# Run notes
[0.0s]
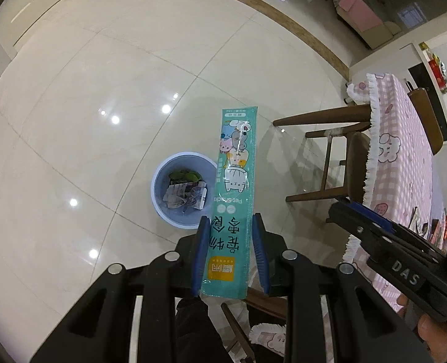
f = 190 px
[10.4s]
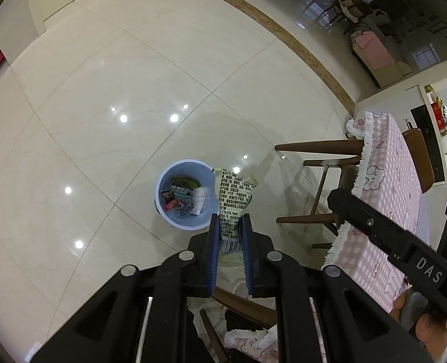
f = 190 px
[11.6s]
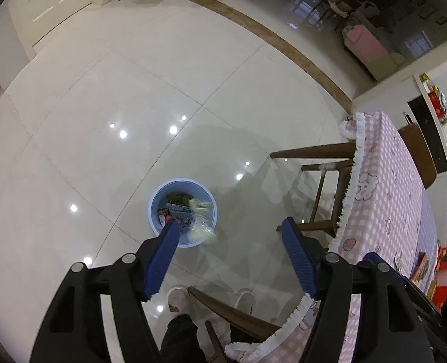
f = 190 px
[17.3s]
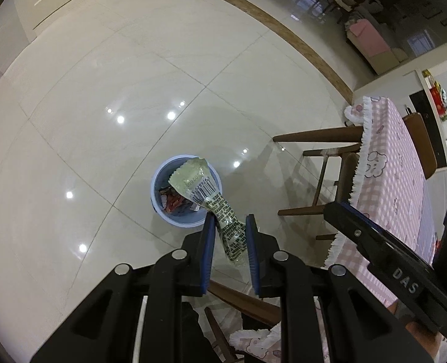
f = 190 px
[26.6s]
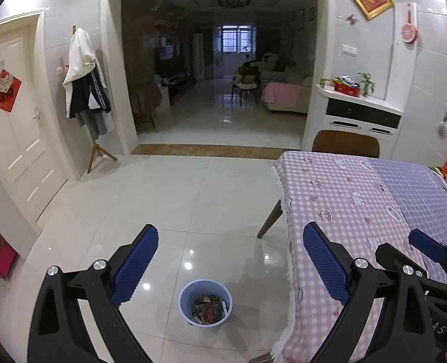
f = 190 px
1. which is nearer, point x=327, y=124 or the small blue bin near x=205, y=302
small blue bin near x=205, y=302
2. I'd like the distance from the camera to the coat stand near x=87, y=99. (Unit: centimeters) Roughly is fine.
134
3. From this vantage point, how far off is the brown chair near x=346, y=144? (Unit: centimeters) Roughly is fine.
79
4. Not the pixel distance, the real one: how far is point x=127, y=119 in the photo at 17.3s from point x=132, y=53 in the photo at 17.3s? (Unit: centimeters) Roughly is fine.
45
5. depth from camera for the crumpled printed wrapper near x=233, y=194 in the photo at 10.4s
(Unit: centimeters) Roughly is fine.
13
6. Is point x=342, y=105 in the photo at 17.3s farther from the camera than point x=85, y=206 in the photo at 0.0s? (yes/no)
yes
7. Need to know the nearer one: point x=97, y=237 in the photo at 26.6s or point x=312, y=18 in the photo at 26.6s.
point x=97, y=237 in the photo at 26.6s
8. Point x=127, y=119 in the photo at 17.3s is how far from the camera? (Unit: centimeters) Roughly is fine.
80
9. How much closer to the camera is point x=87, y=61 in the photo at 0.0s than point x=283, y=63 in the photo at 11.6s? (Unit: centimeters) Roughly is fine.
62
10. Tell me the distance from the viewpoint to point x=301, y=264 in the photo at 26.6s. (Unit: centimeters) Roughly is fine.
40
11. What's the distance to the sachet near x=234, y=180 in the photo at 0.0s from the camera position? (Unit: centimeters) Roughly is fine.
13
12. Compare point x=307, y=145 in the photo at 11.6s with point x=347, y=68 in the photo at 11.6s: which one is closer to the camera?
point x=307, y=145 in the photo at 11.6s
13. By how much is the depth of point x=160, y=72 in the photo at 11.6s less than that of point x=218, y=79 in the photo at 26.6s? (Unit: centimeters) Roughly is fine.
445
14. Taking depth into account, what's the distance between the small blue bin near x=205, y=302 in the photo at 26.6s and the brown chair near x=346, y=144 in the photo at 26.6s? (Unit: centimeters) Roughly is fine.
109
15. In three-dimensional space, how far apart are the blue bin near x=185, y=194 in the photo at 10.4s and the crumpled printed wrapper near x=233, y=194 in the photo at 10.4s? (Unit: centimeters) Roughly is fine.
71
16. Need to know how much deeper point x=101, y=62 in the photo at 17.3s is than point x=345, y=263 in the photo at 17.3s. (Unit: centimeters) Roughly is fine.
49
